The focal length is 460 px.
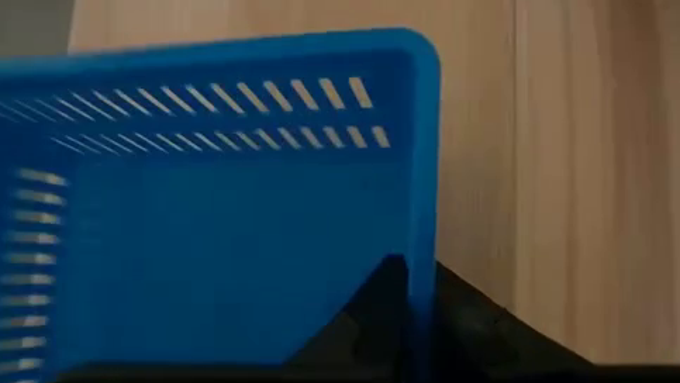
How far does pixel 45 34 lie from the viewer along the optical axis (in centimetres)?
187.5

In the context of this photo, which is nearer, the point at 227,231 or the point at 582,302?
the point at 227,231

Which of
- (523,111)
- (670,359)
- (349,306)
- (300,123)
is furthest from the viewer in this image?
(523,111)

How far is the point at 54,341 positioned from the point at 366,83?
0.159 metres

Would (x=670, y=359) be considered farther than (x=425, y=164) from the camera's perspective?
Yes

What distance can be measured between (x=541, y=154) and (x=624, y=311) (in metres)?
0.096

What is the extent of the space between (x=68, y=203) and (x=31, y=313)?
0.140 ft

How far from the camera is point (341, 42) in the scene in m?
0.095

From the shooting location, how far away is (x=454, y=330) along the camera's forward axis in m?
0.071

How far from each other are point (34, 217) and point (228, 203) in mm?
75

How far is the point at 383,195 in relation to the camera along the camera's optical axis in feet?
0.495

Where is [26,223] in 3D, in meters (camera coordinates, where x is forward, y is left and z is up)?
(0.175, 0.115, -0.012)

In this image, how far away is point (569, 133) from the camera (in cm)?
25.3

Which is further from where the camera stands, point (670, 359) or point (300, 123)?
point (670, 359)

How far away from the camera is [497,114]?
0.271 metres

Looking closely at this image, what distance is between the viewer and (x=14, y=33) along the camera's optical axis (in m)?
1.954

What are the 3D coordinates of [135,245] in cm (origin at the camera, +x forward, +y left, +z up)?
(17.6, 7.6, -2.0)

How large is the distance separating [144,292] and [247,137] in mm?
71

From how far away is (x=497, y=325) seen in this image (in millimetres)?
68

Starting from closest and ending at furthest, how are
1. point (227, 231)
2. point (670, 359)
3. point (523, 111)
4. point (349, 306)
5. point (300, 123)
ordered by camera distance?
point (349, 306) → point (300, 123) → point (227, 231) → point (670, 359) → point (523, 111)

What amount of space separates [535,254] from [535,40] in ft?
0.425

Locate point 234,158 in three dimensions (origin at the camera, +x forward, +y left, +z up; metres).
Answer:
(0.168, 0.038, 0.012)

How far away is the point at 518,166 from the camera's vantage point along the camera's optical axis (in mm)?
261
